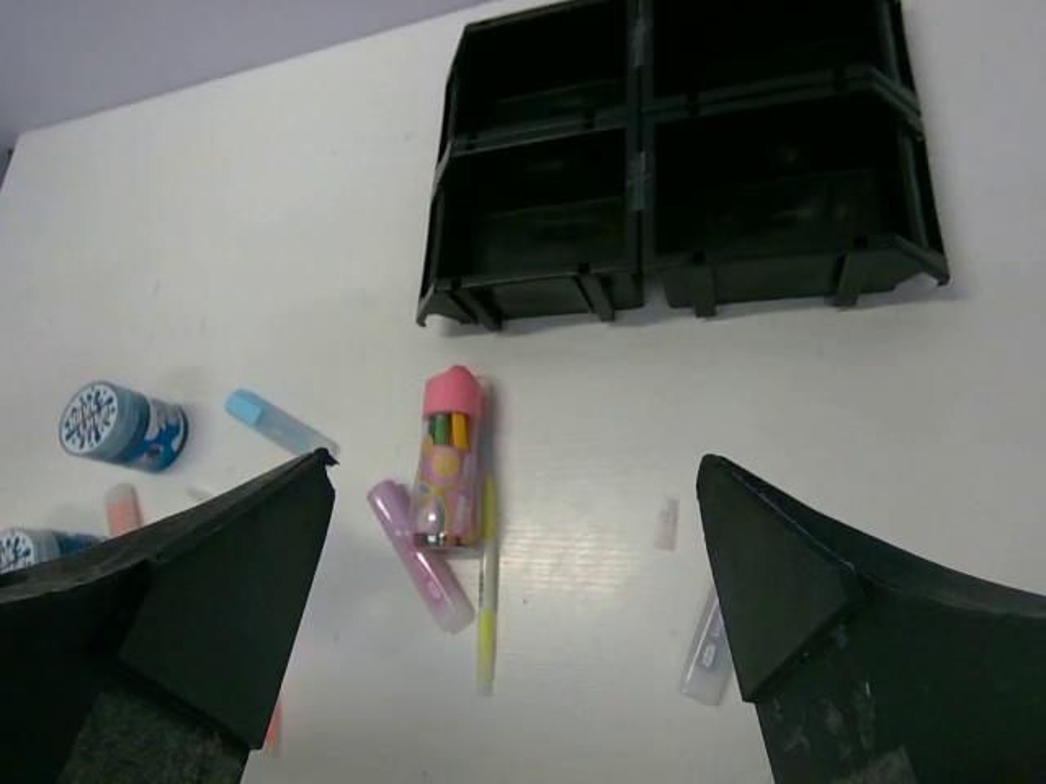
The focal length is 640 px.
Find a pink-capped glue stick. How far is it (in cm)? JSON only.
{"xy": [437, 587], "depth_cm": 43.8}
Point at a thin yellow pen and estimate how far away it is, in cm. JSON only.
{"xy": [487, 567], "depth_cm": 43.8}
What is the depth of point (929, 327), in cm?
40.6
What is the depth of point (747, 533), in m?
0.12
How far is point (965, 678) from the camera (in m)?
0.06
